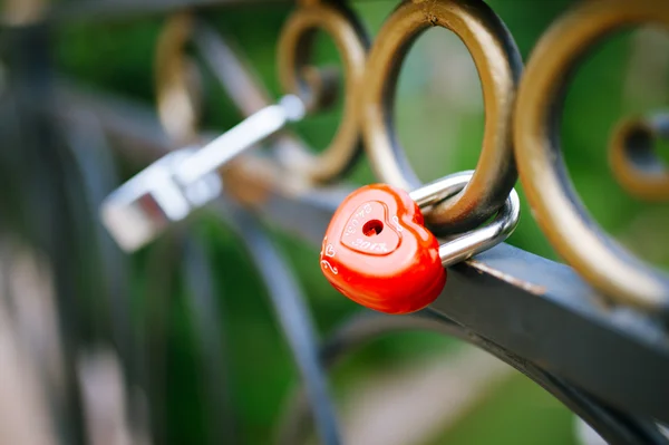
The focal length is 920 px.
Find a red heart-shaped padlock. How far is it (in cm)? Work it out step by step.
Position in the image: (383, 251)
Edge pixels: (347, 196), (420, 308)
Apparent span = sqrt((420 - 347)^2 + (308 - 196)^2) = 134 px
Real span: about 4.1 cm
Depth = focal length * real span / apparent span = 920 * 4.1 / 134 = 28.1 cm
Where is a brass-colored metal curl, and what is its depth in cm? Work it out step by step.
Position in the image: (177, 81)
Edge pixels: (174, 15), (181, 145)
Apparent span = sqrt((181 - 174)^2 + (145 - 15)^2) = 130 px
Real span: about 7.2 cm
Depth = focal length * real span / apparent span = 920 * 7.2 / 130 = 51.0 cm
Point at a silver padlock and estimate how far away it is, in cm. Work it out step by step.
Position in the image: (185, 177)
Edge pixels: (109, 231), (299, 99)
Apparent span = sqrt((299 - 109)^2 + (231 - 99)^2) = 231 px
Real span: about 9.9 cm
Depth = focal length * real span / apparent span = 920 * 9.9 / 231 = 39.4 cm
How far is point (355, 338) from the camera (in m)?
0.376
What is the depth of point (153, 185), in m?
0.394
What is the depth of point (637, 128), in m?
0.326
